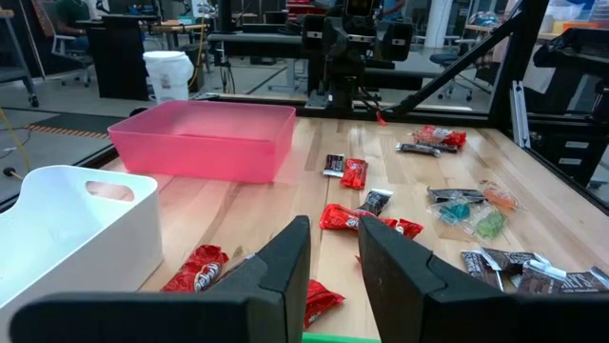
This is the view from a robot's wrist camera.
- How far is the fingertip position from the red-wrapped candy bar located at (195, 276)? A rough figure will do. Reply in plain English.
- About 0.20 m from the red-wrapped candy bar located at (195, 276).
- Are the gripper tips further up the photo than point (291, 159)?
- No.
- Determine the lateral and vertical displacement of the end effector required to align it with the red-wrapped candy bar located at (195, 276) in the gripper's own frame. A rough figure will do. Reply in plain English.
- The in-plane displacement from the gripper axis to the red-wrapped candy bar located at (195, 276) amounts to 0.11 m left and 0.12 m down.
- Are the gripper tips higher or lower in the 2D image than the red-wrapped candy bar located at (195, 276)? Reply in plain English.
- The gripper tips are higher in the 2D image.
